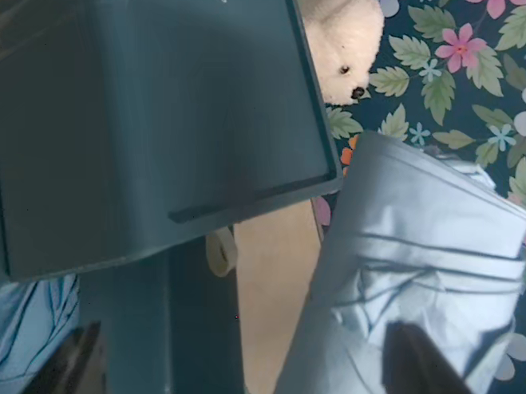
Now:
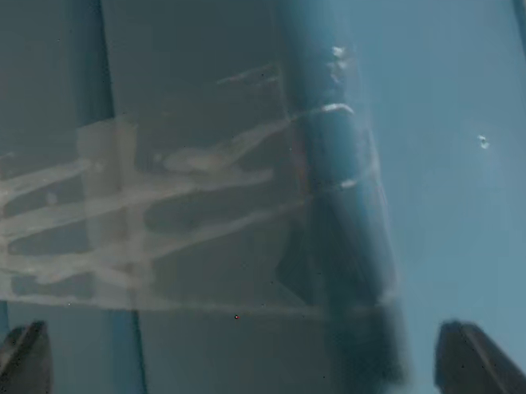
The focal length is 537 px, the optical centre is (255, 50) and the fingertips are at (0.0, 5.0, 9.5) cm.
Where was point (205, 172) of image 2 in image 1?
out of view
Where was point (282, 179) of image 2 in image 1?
out of view
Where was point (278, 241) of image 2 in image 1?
out of view
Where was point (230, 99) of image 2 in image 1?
out of view
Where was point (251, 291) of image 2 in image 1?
[50, 17]
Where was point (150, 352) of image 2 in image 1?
out of view
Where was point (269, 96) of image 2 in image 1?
out of view
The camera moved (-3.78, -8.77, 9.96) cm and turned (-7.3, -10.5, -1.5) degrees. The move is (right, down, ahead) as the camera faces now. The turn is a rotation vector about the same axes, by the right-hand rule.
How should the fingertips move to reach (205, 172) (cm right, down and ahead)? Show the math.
Same point in image 1: out of view, so can't triangulate
Depth ≈ 12.5 cm
Right of the camera = (x - centre x) · depth / focal length = (205 - 255) · 12.5 / 537 = -1.2 cm
Down from the camera = (y - centre y) · depth / focal length = (172 - 50) · 12.5 / 537 = 2.8 cm
Offset = (right, down, depth) - fingertips = (-1.2, 2.8, 12.5) - (0.0, 5.0, 9.5) = (-1.2, -2.2, 3.0) cm
Between the fingers? no
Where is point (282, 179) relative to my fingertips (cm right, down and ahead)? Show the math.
Same point in image 1: out of view, so can't triangulate
Depth ≈ 11.1 cm
Right of the camera ≈ 0.6 cm
Down from the camera ≈ 2.5 cm
Offset = (right, down, depth) - fingertips = (0.6, 2.5, 11.1) - (0.0, 5.0, 9.5) = (0.6, -2.5, 1.6) cm
Between the fingers? no
